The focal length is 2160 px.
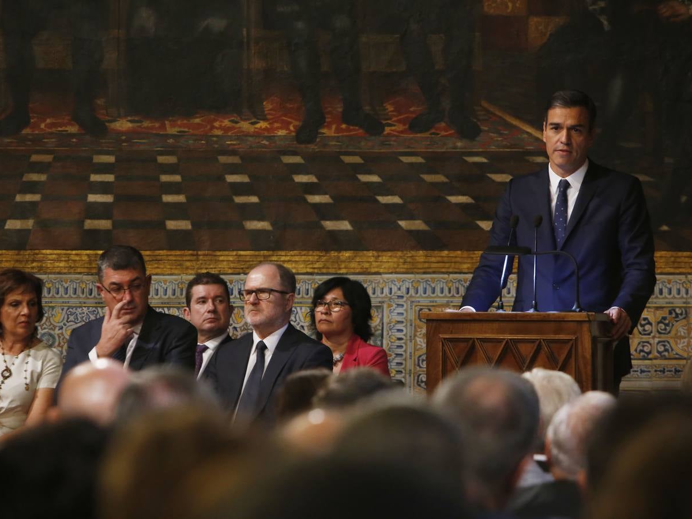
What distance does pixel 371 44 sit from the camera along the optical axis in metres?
18.1

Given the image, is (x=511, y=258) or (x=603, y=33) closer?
(x=511, y=258)

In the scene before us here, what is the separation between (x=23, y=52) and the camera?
17556 millimetres

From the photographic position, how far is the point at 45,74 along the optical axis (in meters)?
17.6

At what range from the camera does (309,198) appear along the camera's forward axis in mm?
17671

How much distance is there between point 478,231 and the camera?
1761 cm

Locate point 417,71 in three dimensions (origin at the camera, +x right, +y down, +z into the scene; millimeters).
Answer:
(603, -1577, 18173)

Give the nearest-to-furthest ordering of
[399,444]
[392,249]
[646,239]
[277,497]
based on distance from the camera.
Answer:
[277,497], [399,444], [646,239], [392,249]

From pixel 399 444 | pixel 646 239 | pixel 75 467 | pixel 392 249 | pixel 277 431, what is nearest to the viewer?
pixel 399 444

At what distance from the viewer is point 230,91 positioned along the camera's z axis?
702 inches

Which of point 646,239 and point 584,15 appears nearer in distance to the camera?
point 646,239

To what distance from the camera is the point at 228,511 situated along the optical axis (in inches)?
82.6

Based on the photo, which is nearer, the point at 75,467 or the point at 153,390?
the point at 75,467

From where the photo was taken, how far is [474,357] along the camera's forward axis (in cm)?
1025

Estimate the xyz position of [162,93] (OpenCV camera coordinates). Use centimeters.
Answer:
(-150, -136, 1776)

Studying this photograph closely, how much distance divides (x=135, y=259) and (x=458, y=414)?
7.07 meters

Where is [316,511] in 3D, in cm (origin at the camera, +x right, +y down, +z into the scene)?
(-3, 24, 208)

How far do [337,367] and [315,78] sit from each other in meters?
5.20

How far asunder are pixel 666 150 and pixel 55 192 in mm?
5108

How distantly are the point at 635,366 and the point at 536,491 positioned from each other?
40.8ft

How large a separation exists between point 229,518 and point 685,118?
16.4 m

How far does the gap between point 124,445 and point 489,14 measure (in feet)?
51.9

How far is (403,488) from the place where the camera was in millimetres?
2149
